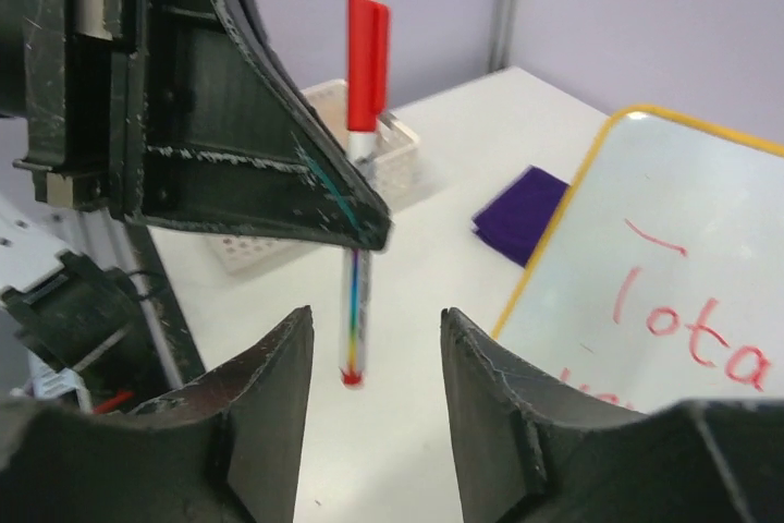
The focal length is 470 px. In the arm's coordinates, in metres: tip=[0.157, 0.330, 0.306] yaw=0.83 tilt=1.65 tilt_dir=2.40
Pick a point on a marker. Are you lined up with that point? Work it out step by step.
Marker: at (363, 49)
Going straight down, the gripper lands: below the picture
Gap right in the picture: about -0.001 m
Gap up in the picture: about 0.060 m
Picture right, in the arm's axes = (cos(yaw), sin(yaw)) = (cos(0.83), sin(0.83)) = (0.675, 0.738)
Picture up, in the arm's axes = (-sin(yaw), cos(yaw)) = (-0.738, 0.675)
Move = gap right * picture right + gap up * picture up = -0.001 * (0.675, 0.738) + 0.060 * (-0.738, 0.675) = (-0.045, 0.040) m
Goal = tip + move = (0.157, 0.330) + (-0.045, 0.040) = (0.112, 0.370) m
Distance to move = sqrt((-0.045)^2 + 0.040^2) = 0.060 m
Lined up (within 0.02 m)? 0.060 >= 0.02, so no
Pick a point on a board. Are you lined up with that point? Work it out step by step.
Board: at (677, 304)
Going straight down, the gripper lands: below the picture
Gap right in the picture: about 0.194 m
Gap up in the picture: about 0.107 m
Picture right, in the arm's axes = (cos(yaw), sin(yaw)) = (cos(0.83), sin(0.83)) = (0.675, 0.738)
Picture up, in the arm's axes = (-sin(yaw), cos(yaw)) = (-0.738, 0.675)
Move = gap right * picture right + gap up * picture up = 0.194 * (0.675, 0.738) + 0.107 * (-0.738, 0.675) = (0.052, 0.215) m
Goal = tip + move = (0.157, 0.330) + (0.052, 0.215) = (0.209, 0.545) m
Distance to move = sqrt(0.052^2 + 0.215^2) = 0.221 m
Lined up (within 0.02 m)? 0.221 >= 0.02, so no
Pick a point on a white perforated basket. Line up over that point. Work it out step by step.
White perforated basket: at (241, 251)
Going straight down, the gripper lands: below the picture
Gap right in the picture: about -0.178 m
Gap up in the picture: about 0.300 m
Picture right, in the arm's axes = (cos(yaw), sin(yaw)) = (cos(0.83), sin(0.83)) = (0.675, 0.738)
Picture up, in the arm's axes = (-sin(yaw), cos(yaw)) = (-0.738, 0.675)
Move = gap right * picture right + gap up * picture up = -0.178 * (0.675, 0.738) + 0.300 * (-0.738, 0.675) = (-0.342, 0.071) m
Goal = tip + move = (0.157, 0.330) + (-0.342, 0.071) = (-0.185, 0.401) m
Distance to move = sqrt((-0.342)^2 + 0.071^2) = 0.349 m
Lined up to begin with (within 0.02 m)? 0.349 >= 0.02, so no
